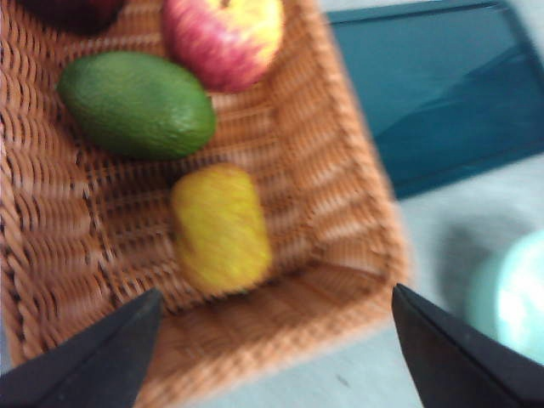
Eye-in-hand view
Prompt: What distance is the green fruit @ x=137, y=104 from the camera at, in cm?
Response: 19.9 centimetres.

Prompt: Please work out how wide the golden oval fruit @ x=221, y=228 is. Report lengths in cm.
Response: 4.8 centimetres.

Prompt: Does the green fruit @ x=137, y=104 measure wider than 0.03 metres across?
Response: Yep.

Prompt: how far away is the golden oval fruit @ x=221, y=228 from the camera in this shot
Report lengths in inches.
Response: 7.8 inches.

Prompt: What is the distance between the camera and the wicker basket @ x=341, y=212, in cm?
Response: 24.1 centimetres.

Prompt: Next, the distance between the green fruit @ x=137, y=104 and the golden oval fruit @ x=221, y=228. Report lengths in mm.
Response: 77 millimetres.

